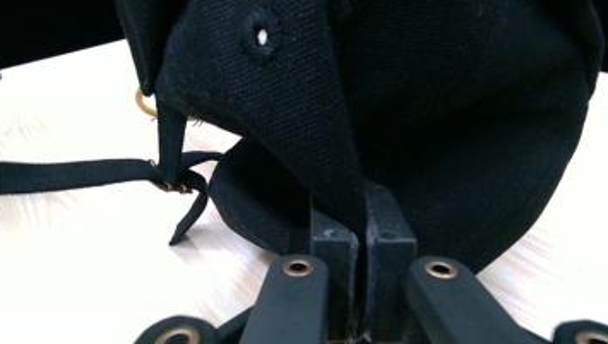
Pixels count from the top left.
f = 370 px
### From the camera's point of view, how much farther is pixel (0, 247) than pixel (406, 271) (centimeters)? Leave out the unit.
17.5

### How far apart, point to point, are pixel (338, 267) and pixel (0, 247) (centimeters)? Leave out the unit.
27.4

### Work out whether pixel (211, 26) or pixel (425, 249) is the more distant one.
pixel (425, 249)

### Depth reading at pixel (442, 286) (centimeters)? Leave out the unit.
6.5

### Report the point-to-point distance between pixel (425, 249) and pixel (442, 286). Answer in centimeters. Leave out the unit.
4.8

### What is the depth value of pixel (338, 267) (centimeters)? Leave out the unit.
7.8

